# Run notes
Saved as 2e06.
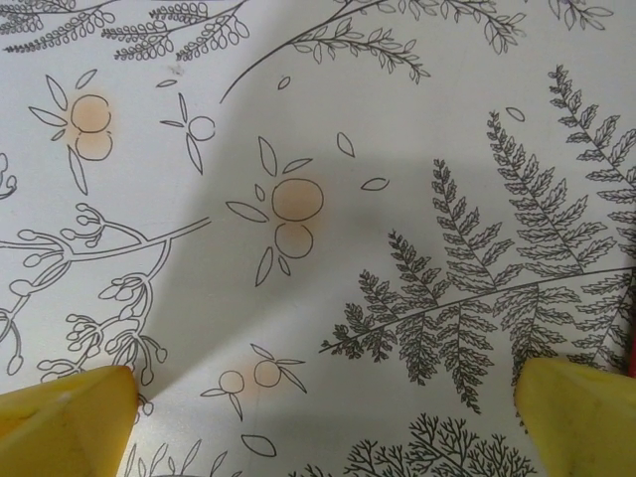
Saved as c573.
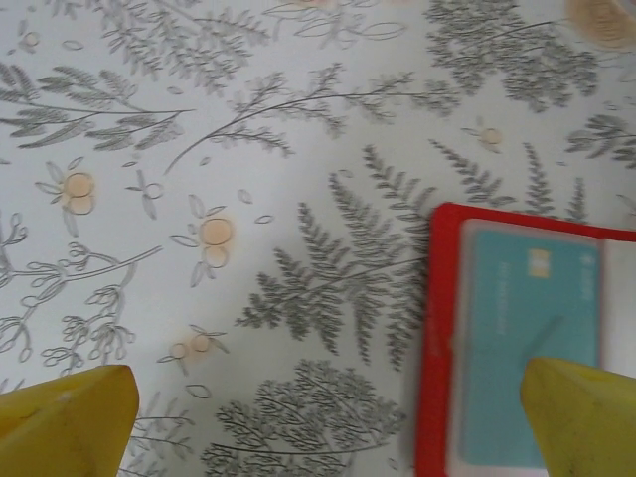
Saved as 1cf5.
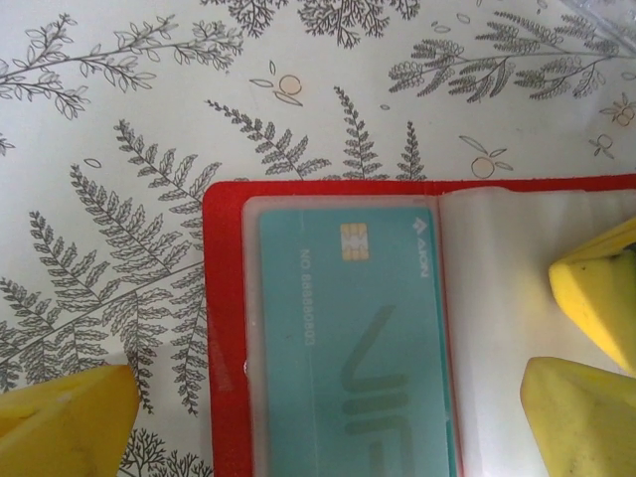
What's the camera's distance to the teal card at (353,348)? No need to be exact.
About 11 cm
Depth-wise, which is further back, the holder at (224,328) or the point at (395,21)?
The point at (395,21)
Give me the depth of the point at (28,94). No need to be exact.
About 12 cm
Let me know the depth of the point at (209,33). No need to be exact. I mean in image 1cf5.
About 13 cm
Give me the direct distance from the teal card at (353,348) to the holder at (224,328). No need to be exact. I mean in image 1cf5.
About 4 cm
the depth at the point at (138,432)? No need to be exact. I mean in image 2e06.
About 10 cm
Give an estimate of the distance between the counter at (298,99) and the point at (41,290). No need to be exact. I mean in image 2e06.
About 8 cm
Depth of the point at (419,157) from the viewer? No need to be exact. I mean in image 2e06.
About 10 cm
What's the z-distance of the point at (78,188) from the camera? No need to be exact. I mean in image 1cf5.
About 12 cm
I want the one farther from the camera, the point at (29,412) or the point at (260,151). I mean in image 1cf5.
The point at (260,151)
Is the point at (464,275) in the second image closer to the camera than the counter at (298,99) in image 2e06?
No
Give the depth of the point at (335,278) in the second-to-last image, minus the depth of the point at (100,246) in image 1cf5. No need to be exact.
4 cm
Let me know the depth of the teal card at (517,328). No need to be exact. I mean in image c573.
About 15 cm
